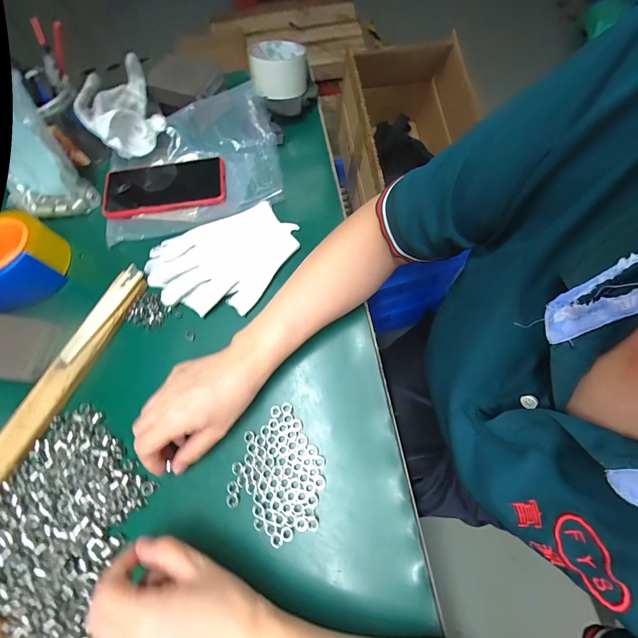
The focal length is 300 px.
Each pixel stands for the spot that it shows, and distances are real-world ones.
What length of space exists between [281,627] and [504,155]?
0.352 meters

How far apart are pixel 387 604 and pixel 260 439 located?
0.569ft

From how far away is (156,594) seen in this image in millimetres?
208

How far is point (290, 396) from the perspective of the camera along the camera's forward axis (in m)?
0.321

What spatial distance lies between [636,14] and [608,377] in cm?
17.8

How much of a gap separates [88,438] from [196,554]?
17.3 cm

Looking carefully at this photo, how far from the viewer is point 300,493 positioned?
28.2cm

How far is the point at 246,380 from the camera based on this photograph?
284 mm

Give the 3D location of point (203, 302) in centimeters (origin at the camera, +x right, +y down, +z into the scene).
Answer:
(-13.6, -2.0, 35.8)

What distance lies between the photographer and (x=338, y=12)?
1.722 m

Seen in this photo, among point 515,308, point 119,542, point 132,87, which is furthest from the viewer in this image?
point 132,87

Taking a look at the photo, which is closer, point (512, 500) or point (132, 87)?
point (512, 500)

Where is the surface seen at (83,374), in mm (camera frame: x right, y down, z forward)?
(-264, 63, 341)

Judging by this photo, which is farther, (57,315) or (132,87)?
(132,87)

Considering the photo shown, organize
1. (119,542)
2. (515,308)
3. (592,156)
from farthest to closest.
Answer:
(119,542), (515,308), (592,156)

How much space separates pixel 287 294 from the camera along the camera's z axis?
32.0cm

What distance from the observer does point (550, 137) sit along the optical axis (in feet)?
0.552

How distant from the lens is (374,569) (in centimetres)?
26.4

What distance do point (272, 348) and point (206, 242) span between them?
17.2 centimetres

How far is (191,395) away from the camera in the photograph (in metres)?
0.264

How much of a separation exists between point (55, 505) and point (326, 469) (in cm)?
26.4

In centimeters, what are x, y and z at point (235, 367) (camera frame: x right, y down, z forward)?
(-7.7, 4.5, 28.3)
